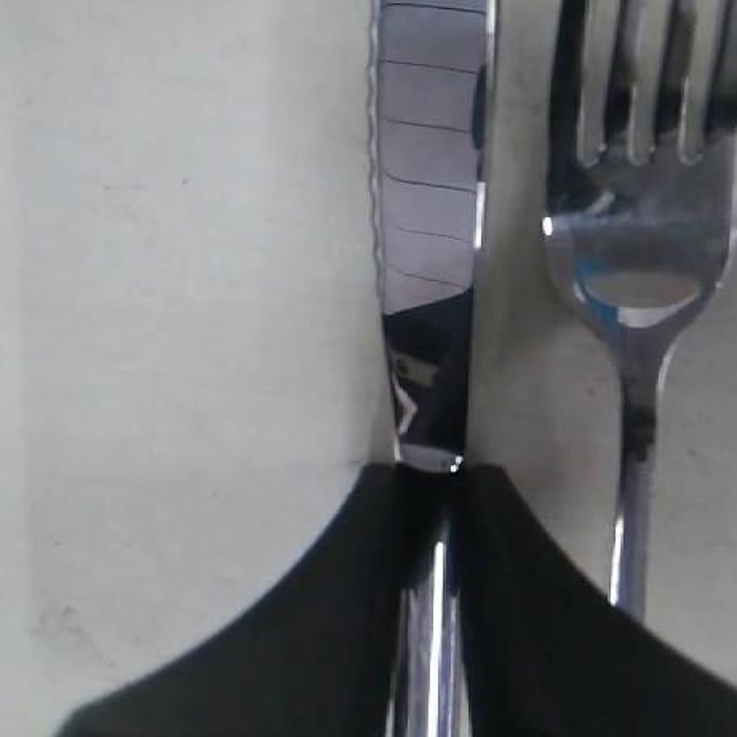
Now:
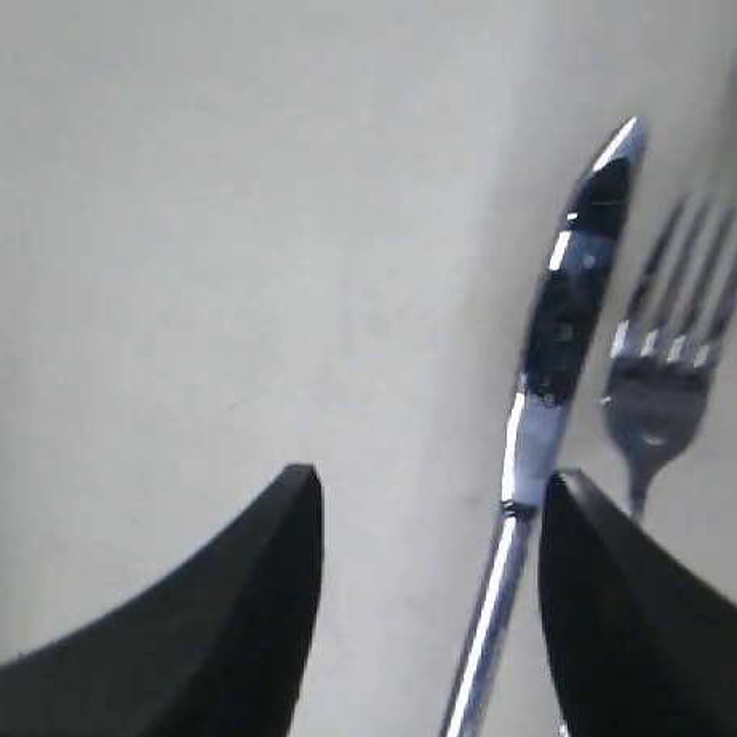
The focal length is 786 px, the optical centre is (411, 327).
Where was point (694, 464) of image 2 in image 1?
[723, 324]
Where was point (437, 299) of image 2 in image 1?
[206, 116]
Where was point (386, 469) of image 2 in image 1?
[197, 442]
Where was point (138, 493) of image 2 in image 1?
out of view
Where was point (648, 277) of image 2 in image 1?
out of view
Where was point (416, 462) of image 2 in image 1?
[245, 421]
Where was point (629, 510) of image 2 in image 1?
[622, 428]
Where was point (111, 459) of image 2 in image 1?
out of view
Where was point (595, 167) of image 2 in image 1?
out of view
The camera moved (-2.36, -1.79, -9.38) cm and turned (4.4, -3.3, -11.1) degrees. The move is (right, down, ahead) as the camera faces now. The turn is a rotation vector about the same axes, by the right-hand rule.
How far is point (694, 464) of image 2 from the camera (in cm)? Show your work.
Same point in image 1: (723, 324)
Lens distortion: small
Without the rotation = (723, 324) rotated by (-4.4, 3.3, 11.1) degrees = (767, 451)
Disparity in x = 767 - 694 = 73 px
Pixels from centre = 767 - 411 = 356 px
Depth = (focal length * move right - pixels from centre * move ahead) / disparity = (786 * (-2.36) - 356 * (-9.38)) / 73 = (-1854.96 - (-3339.28)) / 73 = 1484.32 / 73 = 20.3 cm
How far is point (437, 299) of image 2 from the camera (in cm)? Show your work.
Same point in image 1: (206, 116)
Lens distortion: small
Without the rotation = (206, 116) rotated by (-4.4, 3.3, 11.1) degrees = (294, 151)
Disparity in y = 151 - 299 = -148 px
Pixels from centre = 151 - 327 = -176 px
Depth = (focal length * move down - pixels from centre * move ahead) / disparity = (786 * (-1.79) - (-176) * (-9.38)) / (-148) = (-1406.94 - 1650.88) / (-148) = -3057.82 / (-148) = 20.7 cm
